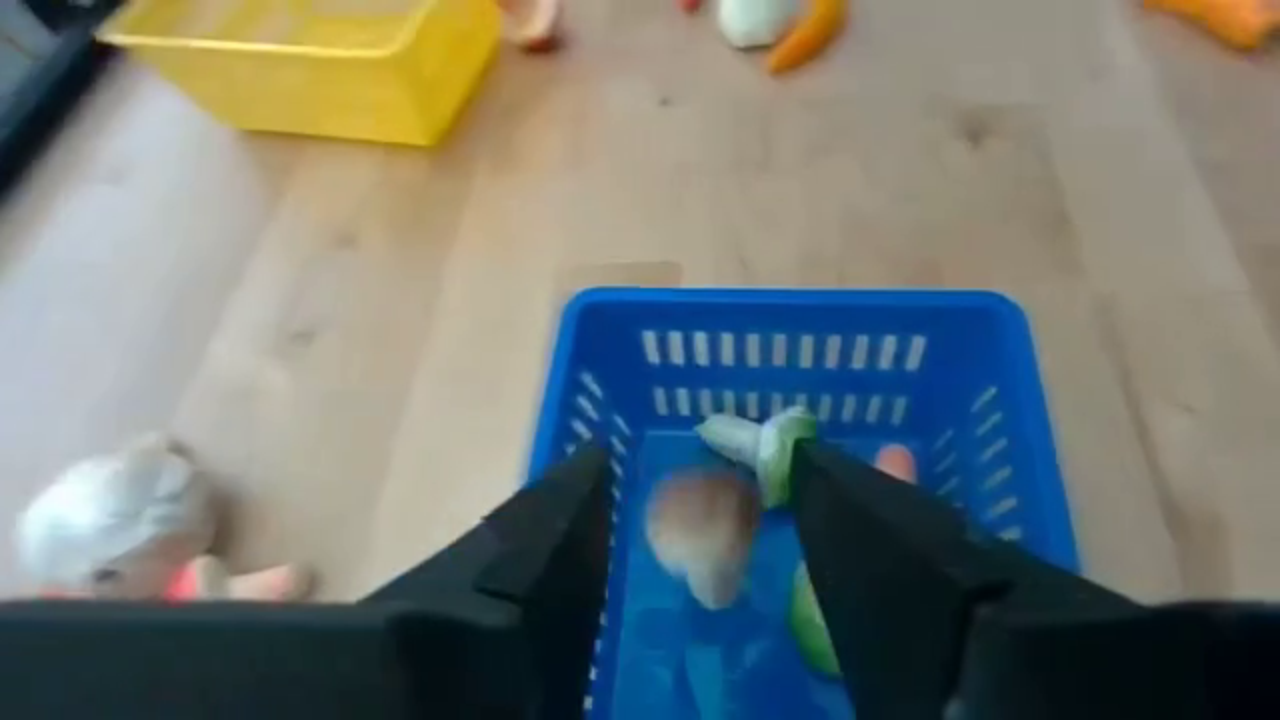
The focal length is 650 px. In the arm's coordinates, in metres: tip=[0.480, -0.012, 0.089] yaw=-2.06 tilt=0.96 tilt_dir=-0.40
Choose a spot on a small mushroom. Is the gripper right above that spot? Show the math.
Small mushroom: at (705, 503)
Where the gripper would land: (716, 555)
Error right in the picture: about -0.001 m
Error up in the picture: about 0.011 m
Picture right, in the arm's axes = (cos(yaw), sin(yaw)) = (cos(-2.06), sin(-2.06)) = (-0.470, -0.883)
Picture up, in the arm's axes = (-sin(yaw), cos(yaw)) = (0.883, -0.470)
Move = error right * picture right + error up * picture up = -0.001 * (-0.470, -0.883) + 0.011 * (0.883, -0.470) = (0.010, -0.004) m
New position = tip + move = (0.480, -0.012) + (0.010, -0.004) = (0.490, -0.016) m
Length of the move = sqrt(0.010^2 + (-0.004)^2) = 0.011 m
Lined up (within 0.02 m)? 0.011 < 0.02, so yes
